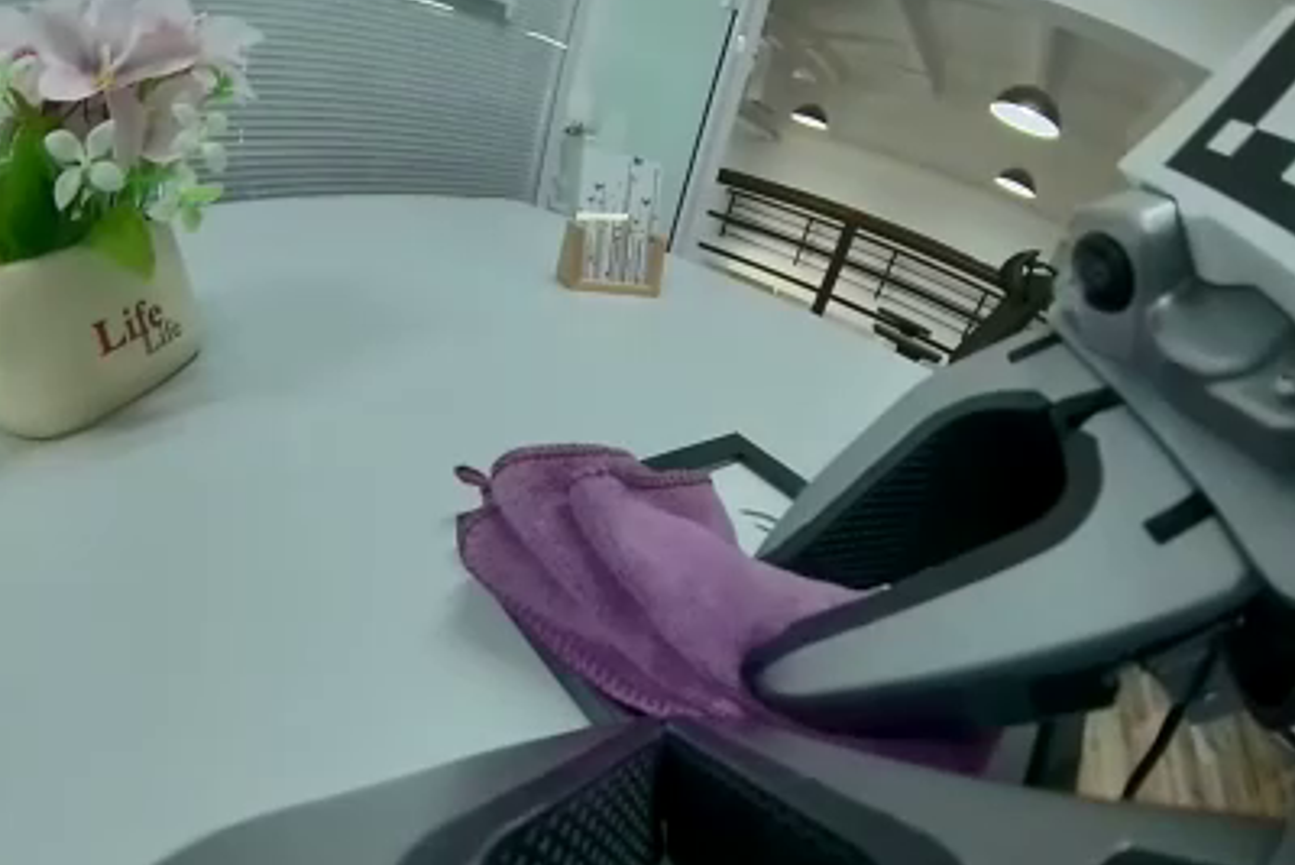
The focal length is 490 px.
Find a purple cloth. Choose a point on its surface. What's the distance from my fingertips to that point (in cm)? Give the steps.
Where the fingertips would meet: pixel (693, 695), depth ≈ 11.0 cm
Purple cloth: pixel (613, 562), depth ≈ 10.6 cm
Ahead = object depth - fingertip depth = 10.6 - 11.0 = -0.4 cm
Right of the fingertips ≈ -1.8 cm
Down from the fingertips ≈ -3.3 cm
Straight-line distance = sqrt(ahead^2 + right^2 + down^2) = sqrt((-0.4)^2 + (-1.8)^2 + (-3.3)^2) = 3.8 cm
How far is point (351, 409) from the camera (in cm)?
20.6
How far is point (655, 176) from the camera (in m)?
0.456
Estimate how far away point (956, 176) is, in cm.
329.6
